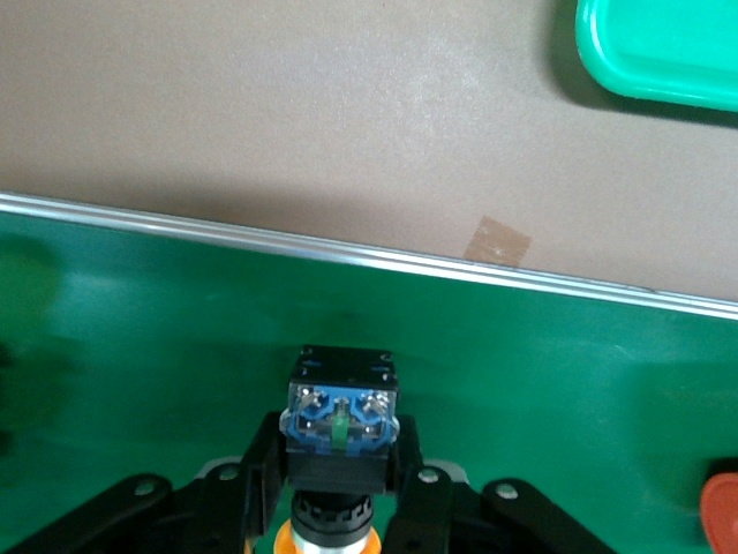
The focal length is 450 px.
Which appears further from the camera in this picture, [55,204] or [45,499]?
[45,499]

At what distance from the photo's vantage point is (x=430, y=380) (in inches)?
6.63

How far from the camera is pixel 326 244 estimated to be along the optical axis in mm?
157

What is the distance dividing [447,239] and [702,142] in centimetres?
13.6

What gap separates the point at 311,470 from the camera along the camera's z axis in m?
0.128

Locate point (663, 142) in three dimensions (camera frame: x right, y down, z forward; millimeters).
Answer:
(144, -67, 218)

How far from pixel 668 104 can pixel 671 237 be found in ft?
0.220

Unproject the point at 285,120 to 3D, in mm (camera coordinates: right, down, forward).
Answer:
(-39, -71, 201)

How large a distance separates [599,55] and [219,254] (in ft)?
0.552

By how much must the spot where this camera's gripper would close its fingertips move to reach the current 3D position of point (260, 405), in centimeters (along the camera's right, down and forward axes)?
(-3.1, -1.2, 0.3)

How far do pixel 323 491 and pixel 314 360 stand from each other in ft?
0.129

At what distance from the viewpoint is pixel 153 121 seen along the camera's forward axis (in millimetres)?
196

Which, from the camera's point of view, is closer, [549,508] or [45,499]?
[549,508]

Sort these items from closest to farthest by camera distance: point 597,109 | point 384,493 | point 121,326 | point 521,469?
point 384,493 < point 121,326 < point 521,469 < point 597,109

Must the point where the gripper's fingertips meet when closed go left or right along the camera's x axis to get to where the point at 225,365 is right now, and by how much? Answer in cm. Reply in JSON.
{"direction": "left", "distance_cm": 4.2}

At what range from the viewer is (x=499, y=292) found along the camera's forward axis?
16.0 cm

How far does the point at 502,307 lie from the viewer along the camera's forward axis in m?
0.162

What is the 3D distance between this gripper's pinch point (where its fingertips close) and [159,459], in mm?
71

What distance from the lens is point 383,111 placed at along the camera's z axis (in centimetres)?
20.3

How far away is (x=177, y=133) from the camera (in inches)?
7.79

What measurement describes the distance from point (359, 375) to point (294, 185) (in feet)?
0.362

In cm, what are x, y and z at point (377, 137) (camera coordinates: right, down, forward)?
(0.3, -6.5, 20.6)

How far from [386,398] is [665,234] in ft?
0.630

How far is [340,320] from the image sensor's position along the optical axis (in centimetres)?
15.8

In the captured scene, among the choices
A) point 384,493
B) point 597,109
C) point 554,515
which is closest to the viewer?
point 554,515

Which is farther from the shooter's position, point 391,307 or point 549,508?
point 391,307

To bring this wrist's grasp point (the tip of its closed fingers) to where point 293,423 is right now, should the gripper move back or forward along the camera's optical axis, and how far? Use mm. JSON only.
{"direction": "back", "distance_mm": 36}
